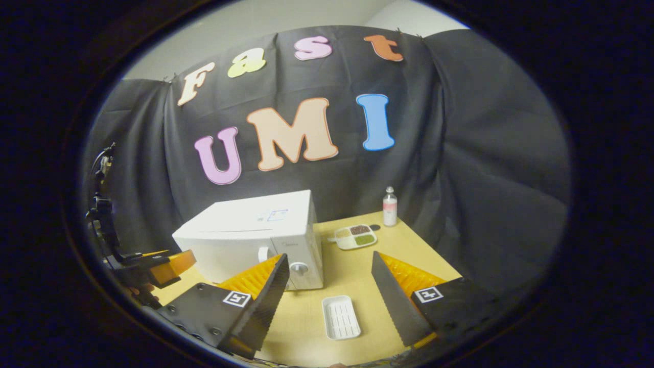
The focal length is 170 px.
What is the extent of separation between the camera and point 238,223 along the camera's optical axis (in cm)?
36.5

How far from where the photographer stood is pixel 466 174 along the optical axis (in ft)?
1.943

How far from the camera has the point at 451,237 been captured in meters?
0.739

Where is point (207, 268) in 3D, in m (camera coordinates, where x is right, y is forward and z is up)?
(-0.367, 0.335, -0.277)

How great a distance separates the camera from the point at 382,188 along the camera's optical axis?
768mm

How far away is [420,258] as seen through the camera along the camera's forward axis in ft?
1.382

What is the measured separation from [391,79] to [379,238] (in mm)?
844

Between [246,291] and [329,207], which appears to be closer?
[246,291]

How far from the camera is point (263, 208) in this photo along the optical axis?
44.8 cm

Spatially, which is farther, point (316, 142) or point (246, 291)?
point (316, 142)

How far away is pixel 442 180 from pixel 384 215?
456mm

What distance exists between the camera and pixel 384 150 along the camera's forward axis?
2.344 ft

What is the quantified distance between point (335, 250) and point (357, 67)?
0.933 metres

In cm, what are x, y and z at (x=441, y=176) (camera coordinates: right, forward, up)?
(64.7, 76.0, 7.6)

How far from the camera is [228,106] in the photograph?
58.1 cm

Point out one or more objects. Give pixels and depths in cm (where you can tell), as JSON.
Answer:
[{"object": "microwave", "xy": [255, 235], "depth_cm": 31.2}, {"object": "table", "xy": [357, 276], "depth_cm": 41.9}, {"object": "white ribbed tray", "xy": [341, 316]}, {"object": "small bottle", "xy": [390, 206], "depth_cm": 62.8}]

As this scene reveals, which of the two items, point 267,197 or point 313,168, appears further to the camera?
point 313,168

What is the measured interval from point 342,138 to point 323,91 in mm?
267
